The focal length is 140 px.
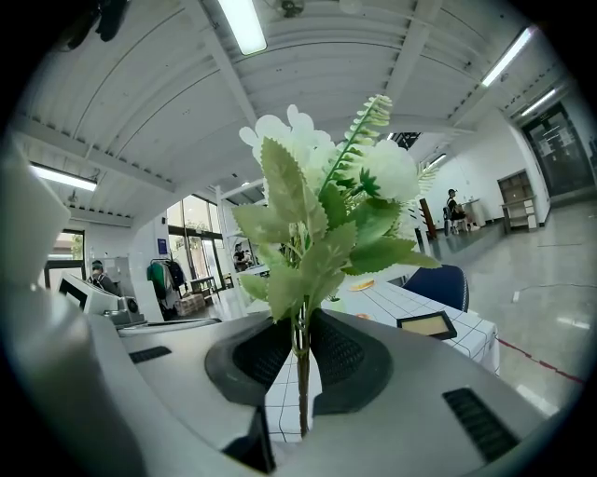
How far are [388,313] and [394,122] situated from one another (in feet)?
9.786

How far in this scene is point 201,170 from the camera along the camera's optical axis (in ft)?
6.592

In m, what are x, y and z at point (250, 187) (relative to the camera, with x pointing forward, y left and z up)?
(1.354, 0.516, 0.537)

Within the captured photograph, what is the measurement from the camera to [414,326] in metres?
0.316

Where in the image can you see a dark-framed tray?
(428, 325)

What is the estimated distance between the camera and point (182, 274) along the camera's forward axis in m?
3.167

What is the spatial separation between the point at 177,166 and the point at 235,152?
1.006 meters

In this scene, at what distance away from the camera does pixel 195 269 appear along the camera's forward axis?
429.0 cm

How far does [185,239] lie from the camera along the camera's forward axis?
4187mm

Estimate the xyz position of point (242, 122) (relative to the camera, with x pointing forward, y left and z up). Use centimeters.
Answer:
(148.3, 78.6, 157.9)

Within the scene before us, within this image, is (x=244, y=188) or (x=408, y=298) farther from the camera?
(x=244, y=188)

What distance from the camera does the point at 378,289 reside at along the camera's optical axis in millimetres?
679

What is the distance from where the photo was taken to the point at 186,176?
6.532 ft

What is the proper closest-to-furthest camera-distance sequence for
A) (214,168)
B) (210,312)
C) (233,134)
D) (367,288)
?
(367,288) → (233,134) → (214,168) → (210,312)

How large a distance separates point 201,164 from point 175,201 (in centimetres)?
101.9

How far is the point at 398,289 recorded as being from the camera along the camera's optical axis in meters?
0.585

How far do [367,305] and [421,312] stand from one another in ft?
0.790

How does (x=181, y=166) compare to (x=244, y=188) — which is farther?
(x=181, y=166)
